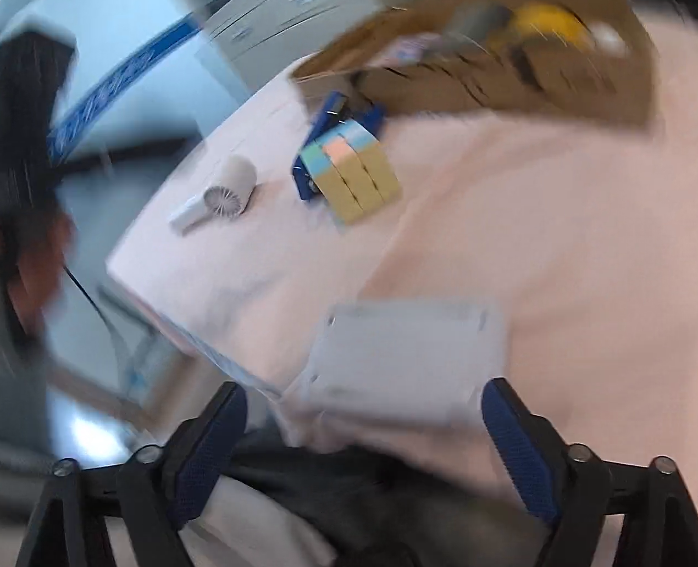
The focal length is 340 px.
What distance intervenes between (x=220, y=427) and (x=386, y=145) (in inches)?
13.68

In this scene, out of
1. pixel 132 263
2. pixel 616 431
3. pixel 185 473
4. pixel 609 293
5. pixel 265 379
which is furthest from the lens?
pixel 132 263

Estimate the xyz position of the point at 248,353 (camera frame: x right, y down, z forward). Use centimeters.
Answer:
(-8.5, 5.9, 27.0)

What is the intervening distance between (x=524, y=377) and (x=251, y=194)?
38.9cm

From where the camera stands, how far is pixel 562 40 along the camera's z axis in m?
0.191

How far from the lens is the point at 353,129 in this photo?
276 millimetres

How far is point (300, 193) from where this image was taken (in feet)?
1.123

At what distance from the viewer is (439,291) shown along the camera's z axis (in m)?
0.225

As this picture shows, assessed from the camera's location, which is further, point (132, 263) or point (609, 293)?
point (132, 263)

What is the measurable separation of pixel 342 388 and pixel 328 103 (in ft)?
1.018

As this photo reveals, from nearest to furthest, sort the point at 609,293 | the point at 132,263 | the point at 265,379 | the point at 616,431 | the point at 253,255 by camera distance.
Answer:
the point at 616,431 → the point at 609,293 → the point at 265,379 → the point at 253,255 → the point at 132,263

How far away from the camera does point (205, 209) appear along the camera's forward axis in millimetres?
424

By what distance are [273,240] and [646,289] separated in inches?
13.15

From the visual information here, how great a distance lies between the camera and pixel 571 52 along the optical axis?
0.634 feet

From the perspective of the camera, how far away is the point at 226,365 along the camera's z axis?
0.954 ft

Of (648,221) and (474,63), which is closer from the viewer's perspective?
(648,221)

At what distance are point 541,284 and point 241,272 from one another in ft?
0.910

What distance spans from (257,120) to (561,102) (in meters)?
0.589

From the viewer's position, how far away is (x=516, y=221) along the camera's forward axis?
0.228 meters

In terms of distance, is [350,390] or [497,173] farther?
[497,173]

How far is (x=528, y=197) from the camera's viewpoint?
23.6 cm

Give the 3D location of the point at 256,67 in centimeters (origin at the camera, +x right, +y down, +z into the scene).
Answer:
(-41.3, -93.6, 119.7)

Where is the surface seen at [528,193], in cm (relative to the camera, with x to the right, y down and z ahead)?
(14.5, -7.4, 23.8)
